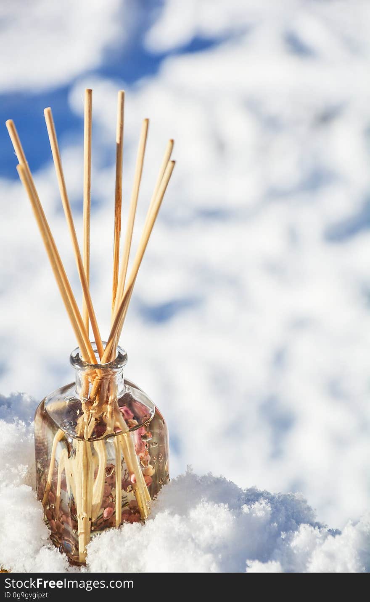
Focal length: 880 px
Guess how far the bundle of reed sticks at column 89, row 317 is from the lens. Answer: 41.6 centimeters.
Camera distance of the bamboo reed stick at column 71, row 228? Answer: 39.9 centimeters.
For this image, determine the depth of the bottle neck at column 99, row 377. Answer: 40.6 centimeters.
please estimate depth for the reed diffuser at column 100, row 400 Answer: 41.2 centimeters.
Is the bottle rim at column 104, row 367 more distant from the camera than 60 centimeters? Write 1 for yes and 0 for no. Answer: 0
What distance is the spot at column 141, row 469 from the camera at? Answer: 43.0 centimeters.
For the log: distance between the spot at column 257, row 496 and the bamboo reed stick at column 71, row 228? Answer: 16.6 centimeters.
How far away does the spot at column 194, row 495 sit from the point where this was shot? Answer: 44.3 centimeters.
